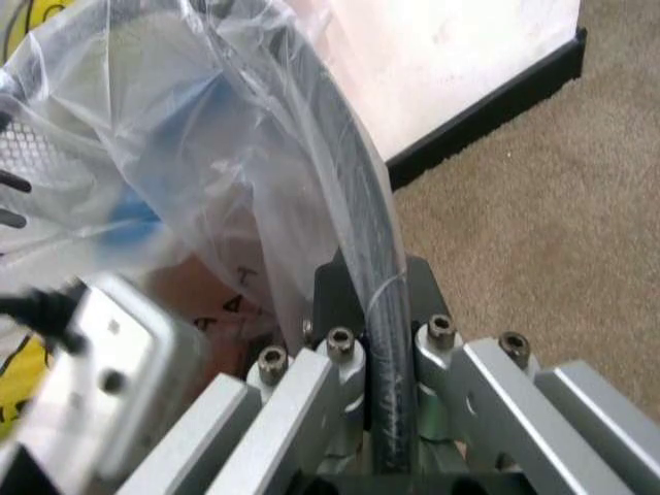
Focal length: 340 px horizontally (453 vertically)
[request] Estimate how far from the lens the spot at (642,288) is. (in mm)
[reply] roughly 344mm
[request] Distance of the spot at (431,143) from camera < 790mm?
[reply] yes
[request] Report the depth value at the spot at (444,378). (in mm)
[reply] roughly 87mm
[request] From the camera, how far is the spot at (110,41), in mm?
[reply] roughly 131mm
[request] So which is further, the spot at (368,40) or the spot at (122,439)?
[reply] the spot at (368,40)
